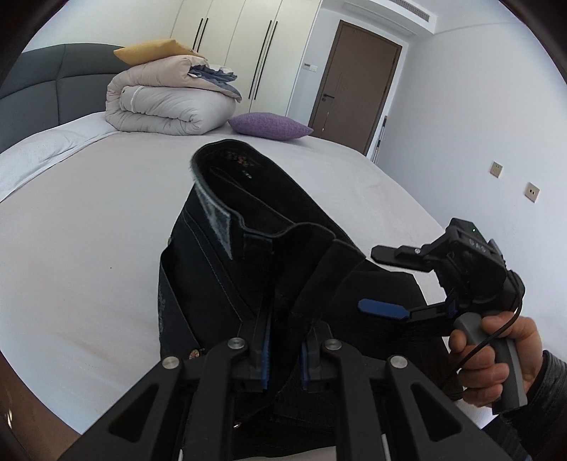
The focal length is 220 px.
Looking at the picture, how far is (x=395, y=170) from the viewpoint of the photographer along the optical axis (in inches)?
77.59

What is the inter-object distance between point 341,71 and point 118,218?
2.83 metres

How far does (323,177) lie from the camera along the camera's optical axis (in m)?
0.64

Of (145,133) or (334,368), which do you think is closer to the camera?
(334,368)

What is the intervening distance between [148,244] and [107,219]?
117 millimetres

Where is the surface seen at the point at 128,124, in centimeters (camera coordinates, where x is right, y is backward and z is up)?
(-79.4, -77.5, 61.4)

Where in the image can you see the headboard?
(46, 82)

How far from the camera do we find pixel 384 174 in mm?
915

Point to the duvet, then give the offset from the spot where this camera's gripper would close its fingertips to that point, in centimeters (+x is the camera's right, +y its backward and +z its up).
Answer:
(167, 106), offset (-52.1, -59.3, 64.9)

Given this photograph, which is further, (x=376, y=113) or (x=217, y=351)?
(x=376, y=113)

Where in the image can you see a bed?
[89, 255]

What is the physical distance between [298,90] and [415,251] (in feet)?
8.77

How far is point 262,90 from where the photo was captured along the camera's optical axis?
6.025 feet

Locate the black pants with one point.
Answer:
(255,241)

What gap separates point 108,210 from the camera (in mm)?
294

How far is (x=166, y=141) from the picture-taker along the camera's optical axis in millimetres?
691

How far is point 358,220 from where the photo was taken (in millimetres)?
456

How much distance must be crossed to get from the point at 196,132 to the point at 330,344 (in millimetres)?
976

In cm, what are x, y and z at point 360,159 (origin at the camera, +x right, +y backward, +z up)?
(42.5, -109.2, 47.5)

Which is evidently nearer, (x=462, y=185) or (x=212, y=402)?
(x=212, y=402)

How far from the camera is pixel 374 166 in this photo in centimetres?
101.2
